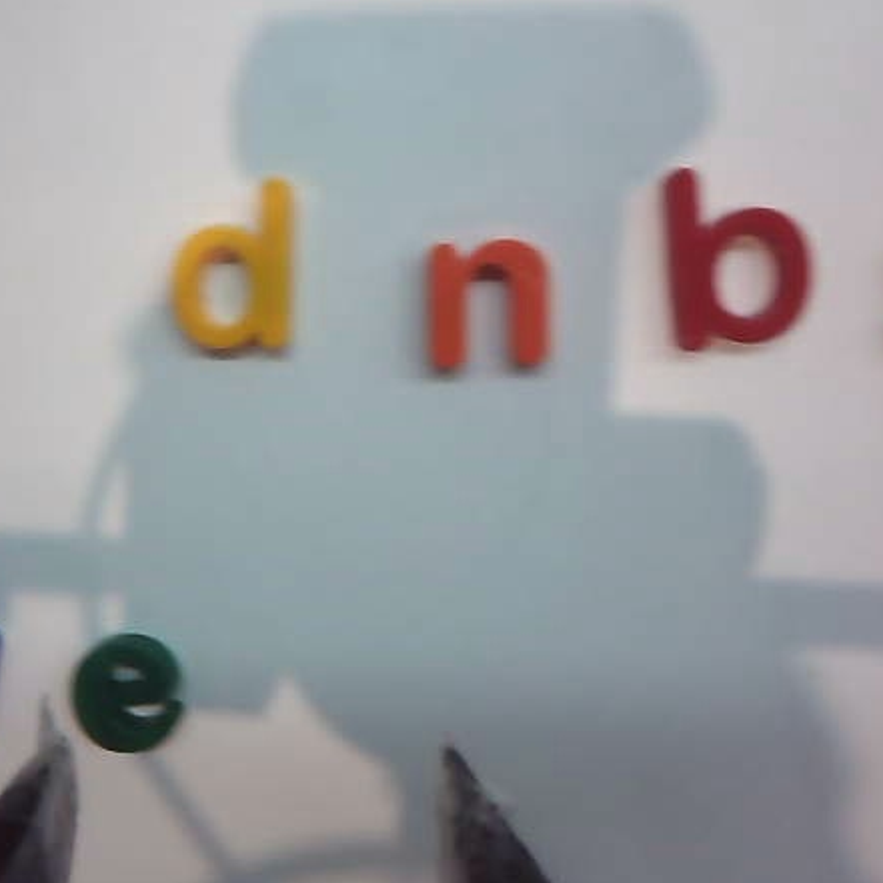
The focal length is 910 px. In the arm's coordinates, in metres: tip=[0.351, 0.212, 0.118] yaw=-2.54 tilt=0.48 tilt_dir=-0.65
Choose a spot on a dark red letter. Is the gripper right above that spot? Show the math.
Dark red letter: pixel (697, 245)
Where the gripper would land: (368, 555)
Error right in the image ≈ 0.057 m
Error up in the image ≈ 0.060 m
Image right, in the arm's axes = (cos(yaw), sin(yaw)) = (cos(-2.54), sin(-2.54)) = (-0.824, -0.566)
Image up, in the arm's axes = (-sin(yaw), cos(yaw)) = (0.566, -0.824)
Move = error right · image right + error up · image up = 0.057 · (-0.824, -0.566) + 0.060 · (0.566, -0.824) = (-0.013, -0.082) m
Goal = tip + move = (0.351, 0.212) + (-0.013, -0.082) = (0.338, 0.130) m
Length of the move = √((-0.013)² + (-0.082)²) = 0.083 m
Lined up (within 0.02 m)? 0.083 ≥ 0.02, so no
